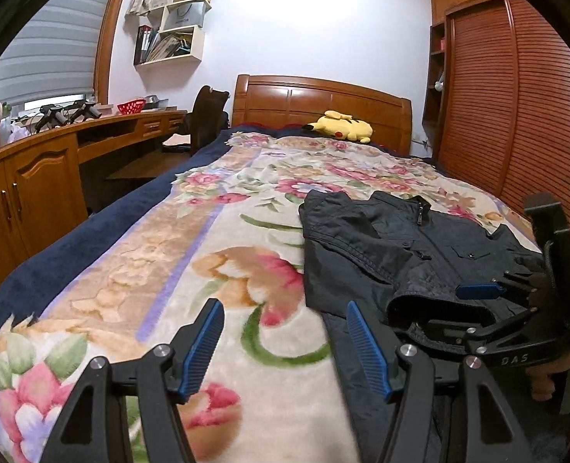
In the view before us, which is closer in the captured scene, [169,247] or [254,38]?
[169,247]

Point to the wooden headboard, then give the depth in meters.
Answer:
(320, 101), 1.636 meters

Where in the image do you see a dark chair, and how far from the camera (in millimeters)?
[208,116], 1156 millimeters

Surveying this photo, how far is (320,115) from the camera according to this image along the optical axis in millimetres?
1659

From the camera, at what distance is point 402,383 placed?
0.188 feet

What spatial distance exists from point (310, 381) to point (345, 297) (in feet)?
0.362

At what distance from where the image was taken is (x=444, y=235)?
467 mm

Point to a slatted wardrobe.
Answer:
(502, 101)

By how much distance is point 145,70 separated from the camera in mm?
1430

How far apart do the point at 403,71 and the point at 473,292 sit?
2160 millimetres

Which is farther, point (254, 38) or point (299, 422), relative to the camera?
point (254, 38)

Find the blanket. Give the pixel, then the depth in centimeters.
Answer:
(219,255), 34.1 centimeters

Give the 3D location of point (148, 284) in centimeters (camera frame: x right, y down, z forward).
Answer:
(-17.8, 6.7, 26.8)

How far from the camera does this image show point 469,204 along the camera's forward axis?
73.7 centimetres

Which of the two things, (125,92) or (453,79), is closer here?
(453,79)

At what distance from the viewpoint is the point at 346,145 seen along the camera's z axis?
4.807ft

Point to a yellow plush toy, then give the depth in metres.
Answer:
(341, 125), 1.511 metres

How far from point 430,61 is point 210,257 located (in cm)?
237.8

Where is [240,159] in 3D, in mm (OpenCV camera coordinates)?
(-190, -310, 975)

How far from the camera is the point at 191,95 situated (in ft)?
5.500

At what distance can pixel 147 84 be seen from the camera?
156.7cm

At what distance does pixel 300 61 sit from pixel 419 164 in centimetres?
122.0
